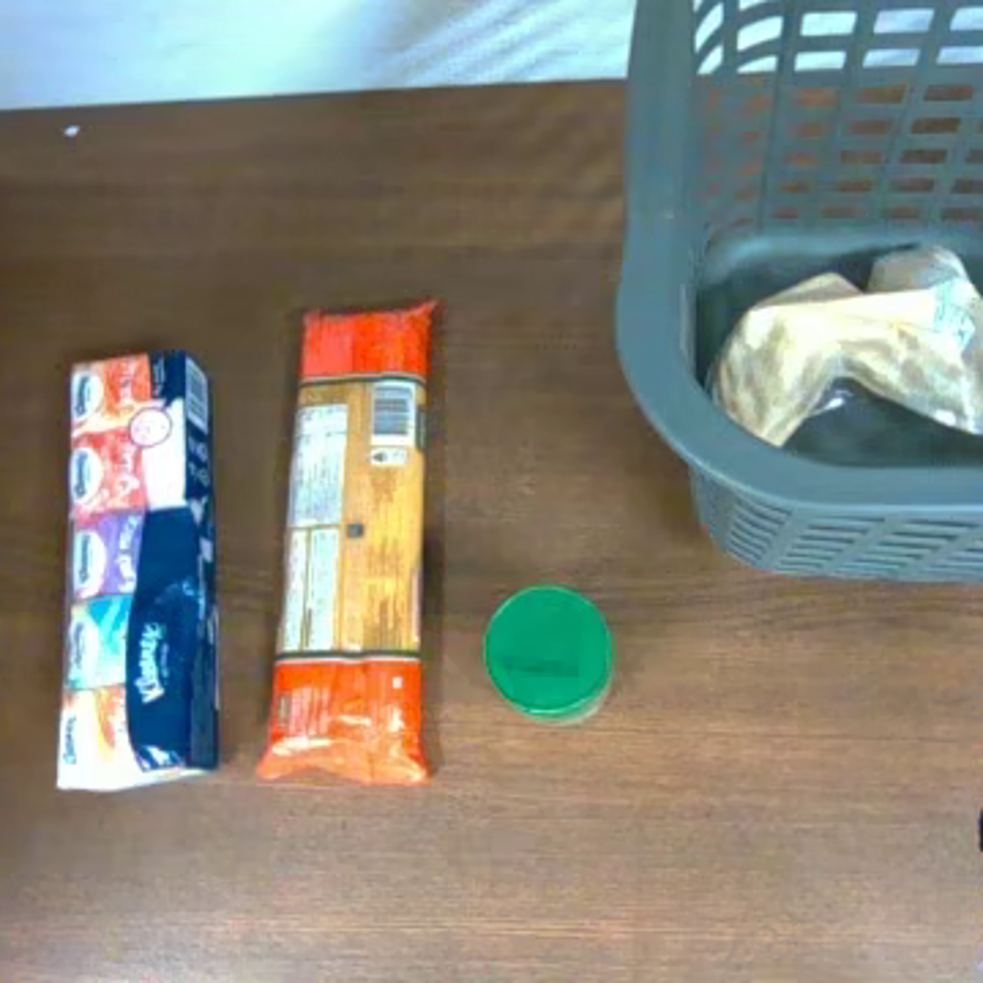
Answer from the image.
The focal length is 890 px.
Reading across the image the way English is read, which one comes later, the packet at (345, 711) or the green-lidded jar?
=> the green-lidded jar
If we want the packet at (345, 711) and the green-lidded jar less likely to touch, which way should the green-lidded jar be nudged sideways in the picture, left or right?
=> right
